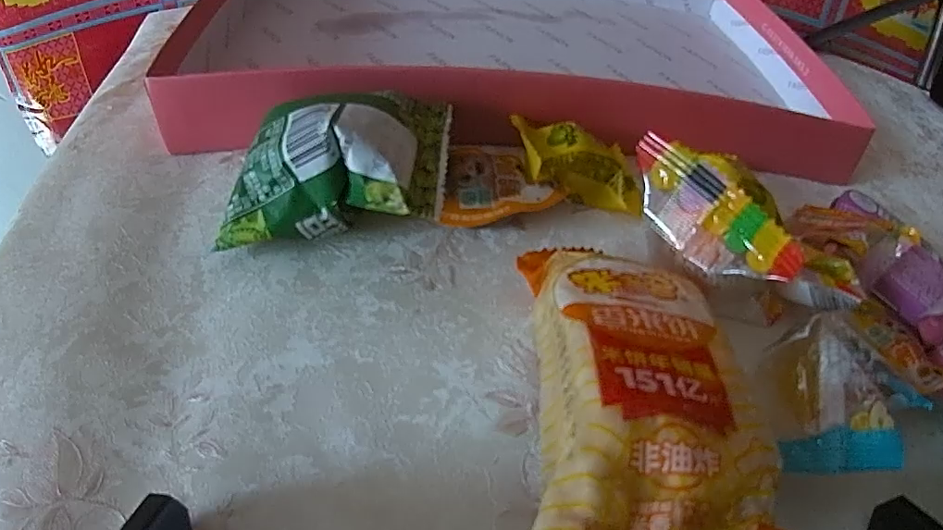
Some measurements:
- Between the green packet at pixel (322, 156) and the shallow pink tray at pixel (625, 43), what's the distance? Answer in a sentence.
- Measured in 3D, the distance from the green packet at pixel (322, 156) to the shallow pink tray at pixel (625, 43) is 193 mm.
